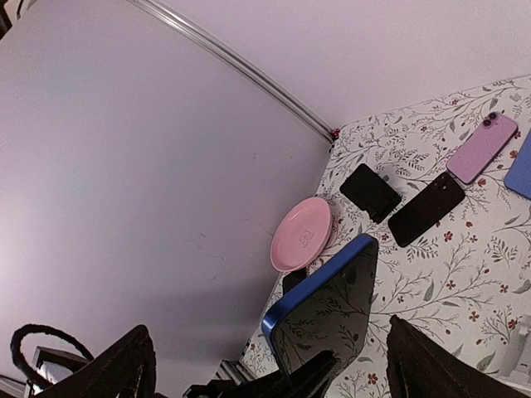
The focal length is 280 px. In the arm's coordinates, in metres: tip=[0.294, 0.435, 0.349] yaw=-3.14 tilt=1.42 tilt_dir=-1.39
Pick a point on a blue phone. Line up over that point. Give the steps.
Blue phone: at (321, 315)
Spot straight below the gripper: (487, 371)
Offset right in the image ≈ -0.001 m
Offset up in the image ≈ 0.021 m
Image right, in the arm's axes = (cos(yaw), sin(yaw)) = (cos(-3.14), sin(-3.14)) = (-1.000, -0.002)
Image up, in the arm's axes = (-sin(yaw), cos(yaw)) = (0.002, -1.000)
Move = offset right · image right + offset up · image up = -0.001 · (-1.000, -0.002) + 0.021 · (0.002, -1.000) = (0.001, -0.021) m
Target = tip + move = (0.294, 0.435) + (0.001, -0.021) = (0.295, 0.414) m
Distance to move = √(0.001² + (-0.021)²) = 0.021 m
Lined up already (within 0.02 m)? 0.021 ≥ 0.02, so no
